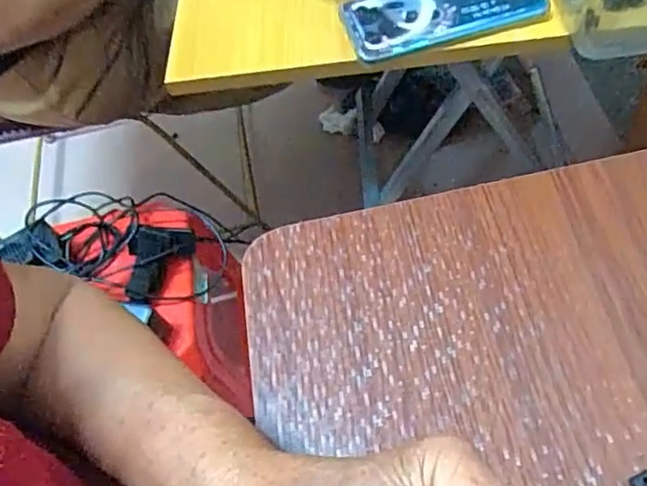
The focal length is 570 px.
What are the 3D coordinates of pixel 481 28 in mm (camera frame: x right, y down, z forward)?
(136, -179, 482)

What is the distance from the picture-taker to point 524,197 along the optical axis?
35.0cm

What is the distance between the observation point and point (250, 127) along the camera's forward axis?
47.42 inches

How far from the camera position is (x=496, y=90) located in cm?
111.5

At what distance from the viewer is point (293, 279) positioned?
13.44 inches

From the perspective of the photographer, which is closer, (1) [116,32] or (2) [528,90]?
(1) [116,32]

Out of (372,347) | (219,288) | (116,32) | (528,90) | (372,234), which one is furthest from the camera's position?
(528,90)

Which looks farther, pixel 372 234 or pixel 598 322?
pixel 372 234

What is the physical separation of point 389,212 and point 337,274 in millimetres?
52

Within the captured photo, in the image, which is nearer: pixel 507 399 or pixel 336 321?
pixel 507 399

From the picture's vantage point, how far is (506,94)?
3.674ft

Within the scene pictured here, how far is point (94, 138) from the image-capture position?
4.243 ft

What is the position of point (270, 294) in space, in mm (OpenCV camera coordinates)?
(-29, 31, 339)

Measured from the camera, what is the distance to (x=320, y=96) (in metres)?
1.108

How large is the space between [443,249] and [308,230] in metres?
0.084

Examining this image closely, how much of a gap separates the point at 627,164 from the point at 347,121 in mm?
810

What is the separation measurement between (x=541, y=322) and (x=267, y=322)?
15.2 cm

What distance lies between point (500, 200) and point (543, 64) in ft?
2.809

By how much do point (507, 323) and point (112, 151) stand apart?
117.4cm

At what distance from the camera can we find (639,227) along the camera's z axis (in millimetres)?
322

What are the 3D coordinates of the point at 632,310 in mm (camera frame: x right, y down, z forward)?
(171, 37, 296)

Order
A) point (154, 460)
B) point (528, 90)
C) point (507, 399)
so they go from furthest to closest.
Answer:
point (528, 90)
point (507, 399)
point (154, 460)

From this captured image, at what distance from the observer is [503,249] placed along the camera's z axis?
0.328 metres
